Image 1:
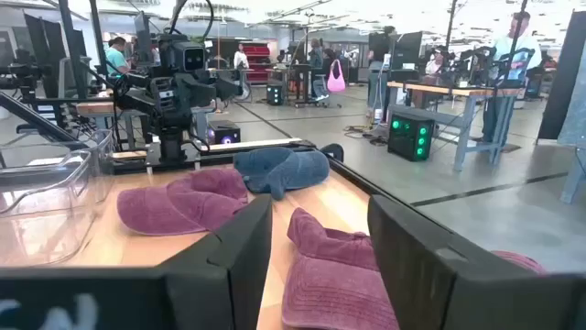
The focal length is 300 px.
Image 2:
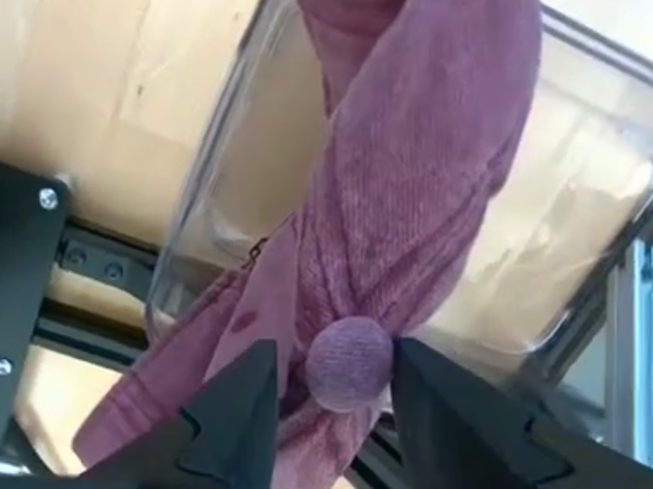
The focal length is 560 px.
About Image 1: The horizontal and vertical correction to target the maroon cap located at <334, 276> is 0.03 metres to the right and 0.15 metres down.
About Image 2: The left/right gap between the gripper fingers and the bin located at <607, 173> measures 0.18 metres to the right.
